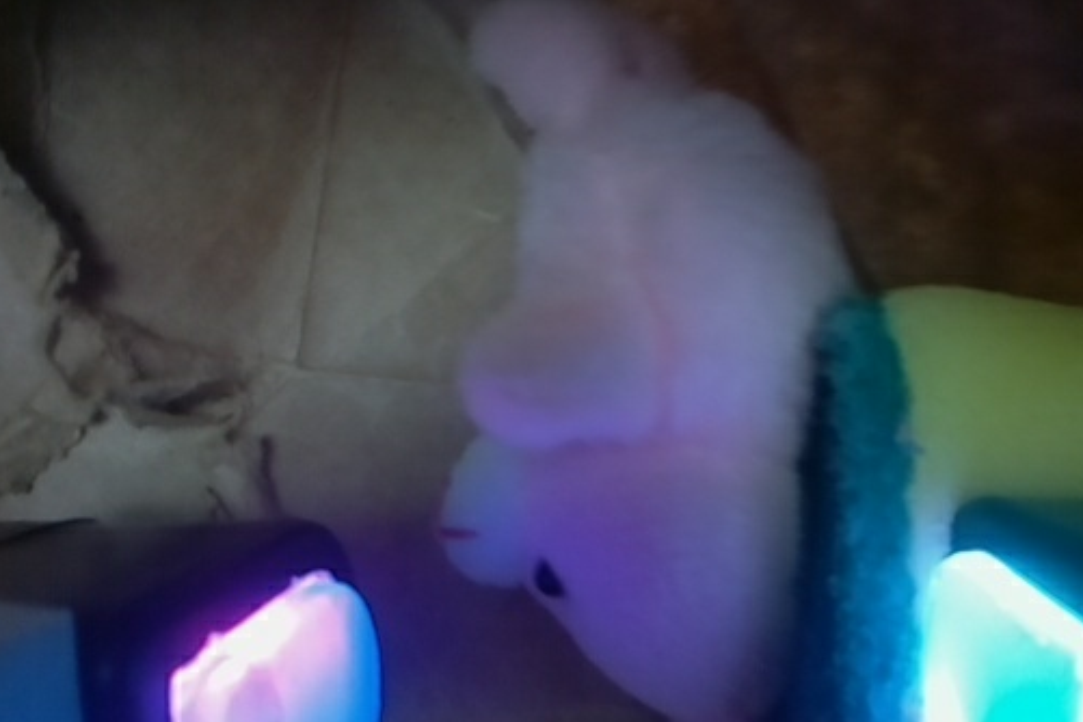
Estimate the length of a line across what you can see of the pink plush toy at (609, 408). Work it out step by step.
Actual size: about 3.6 cm
Edges: (465, 399), (803, 422)
Size in the image = sqrt((803 - 465)^2 + (422 - 399)^2) = 339 px
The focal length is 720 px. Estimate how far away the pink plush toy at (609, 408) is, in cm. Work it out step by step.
Depth = focal length * actual size / size in the image = 720 * 3.6 / 339 = 7.6 cm
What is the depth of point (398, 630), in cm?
7.5
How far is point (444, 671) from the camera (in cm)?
7.6
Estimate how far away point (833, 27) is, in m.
0.08
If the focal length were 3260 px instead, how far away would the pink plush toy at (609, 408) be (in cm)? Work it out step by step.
Depth = focal length * actual size / size in the image = 3260 * 3.6 / 339 = 34.6 cm
